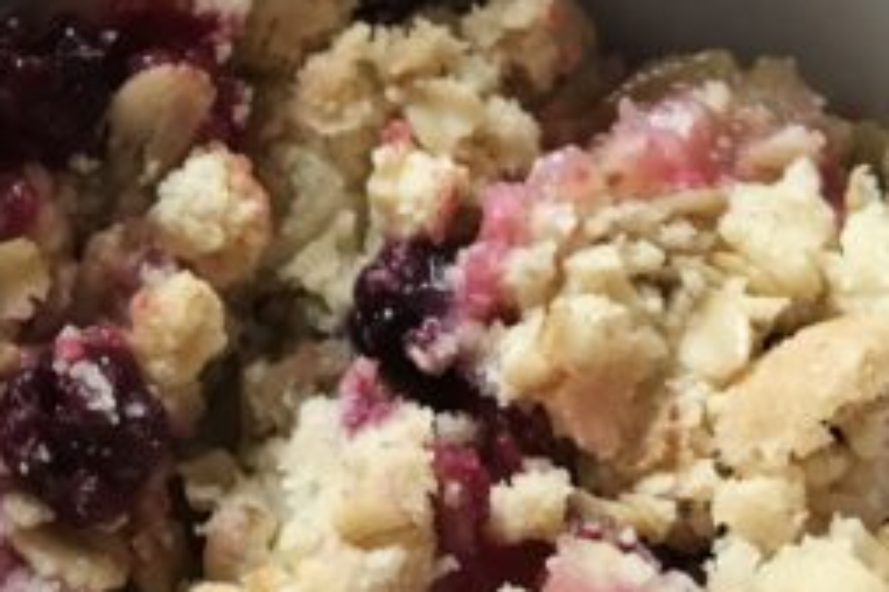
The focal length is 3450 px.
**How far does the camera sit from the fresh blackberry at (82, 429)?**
Approx. 39.7 centimetres

